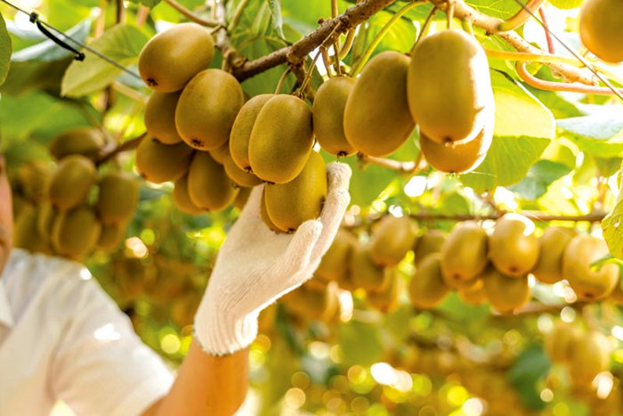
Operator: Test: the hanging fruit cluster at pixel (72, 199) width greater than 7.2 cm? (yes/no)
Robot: Yes
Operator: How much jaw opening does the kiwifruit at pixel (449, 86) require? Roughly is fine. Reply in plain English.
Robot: I'd put it at 5 cm.
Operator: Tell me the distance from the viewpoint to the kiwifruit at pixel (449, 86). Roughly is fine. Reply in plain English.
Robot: The depth is 66 cm.
